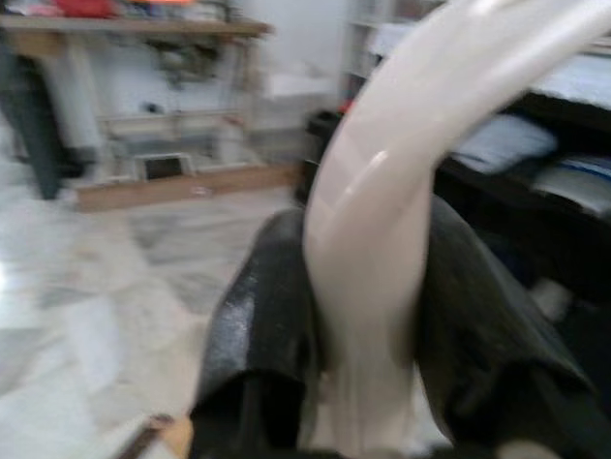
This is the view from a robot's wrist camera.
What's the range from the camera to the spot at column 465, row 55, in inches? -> 3.4 inches.
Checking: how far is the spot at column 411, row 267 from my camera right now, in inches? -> It's roughly 2.6 inches from the lens.
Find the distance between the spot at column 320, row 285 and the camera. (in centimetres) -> Somewhere near 6.7 centimetres.
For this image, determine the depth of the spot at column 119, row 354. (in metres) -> It's 1.061 metres away.
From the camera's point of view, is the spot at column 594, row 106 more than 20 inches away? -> Yes.
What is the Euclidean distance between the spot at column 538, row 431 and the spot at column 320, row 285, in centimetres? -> It comes to 5.9 centimetres.
